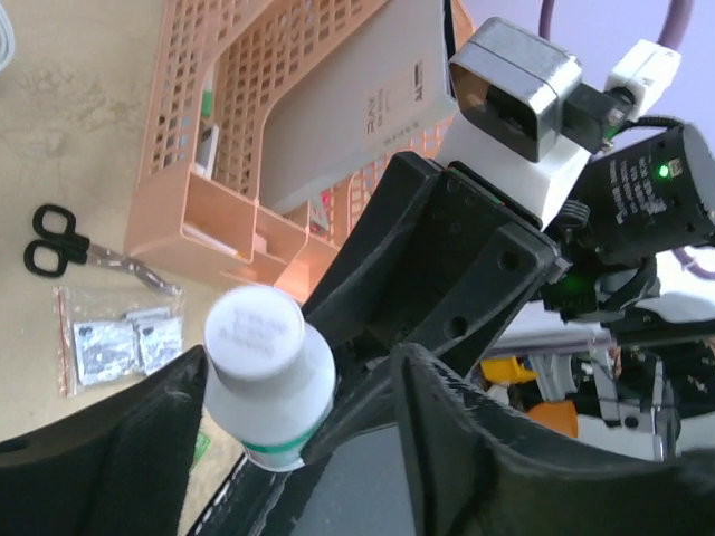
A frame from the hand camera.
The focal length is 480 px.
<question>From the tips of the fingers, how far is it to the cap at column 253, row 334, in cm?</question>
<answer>2.3 centimetres</answer>
